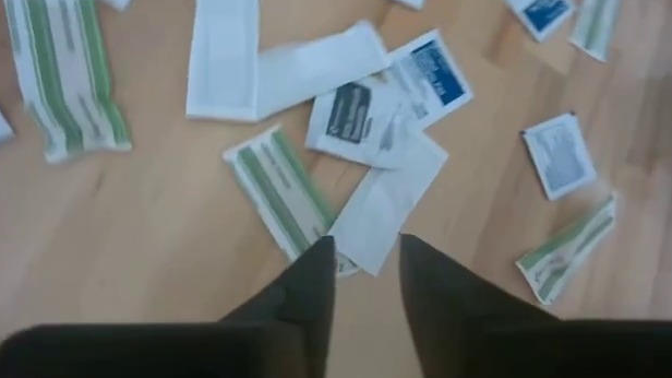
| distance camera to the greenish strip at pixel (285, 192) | 7.2 in |
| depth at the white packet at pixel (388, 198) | 7.7 in |
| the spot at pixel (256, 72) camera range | 7.4 in |
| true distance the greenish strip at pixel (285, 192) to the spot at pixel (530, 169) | 6.4 in |
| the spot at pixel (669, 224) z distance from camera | 10.2 in |
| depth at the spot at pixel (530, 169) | 9.1 in |
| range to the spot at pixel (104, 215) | 6.4 in |
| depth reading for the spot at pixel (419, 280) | 3.3 in |
